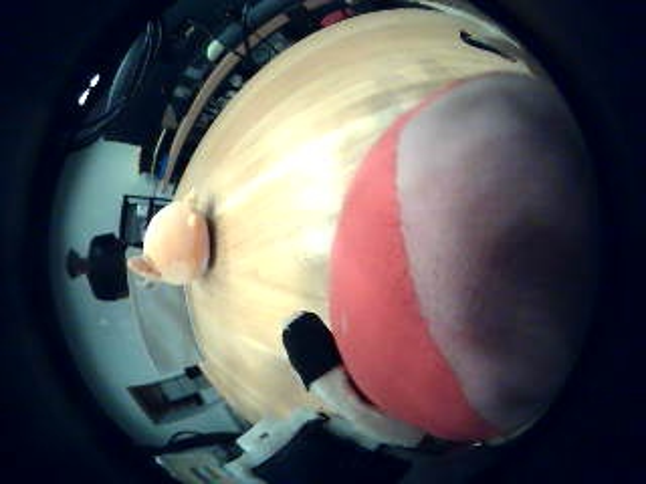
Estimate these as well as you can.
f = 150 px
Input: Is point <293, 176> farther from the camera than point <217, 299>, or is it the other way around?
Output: point <217, 299>
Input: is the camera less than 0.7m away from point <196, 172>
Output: yes
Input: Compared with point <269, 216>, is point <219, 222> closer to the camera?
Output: no
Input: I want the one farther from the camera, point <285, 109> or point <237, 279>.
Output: point <237, 279>
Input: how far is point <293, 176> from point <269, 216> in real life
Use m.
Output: 0.039m
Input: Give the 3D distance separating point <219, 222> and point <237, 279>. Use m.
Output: 0.083m
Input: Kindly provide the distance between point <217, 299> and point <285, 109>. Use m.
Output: 0.258m
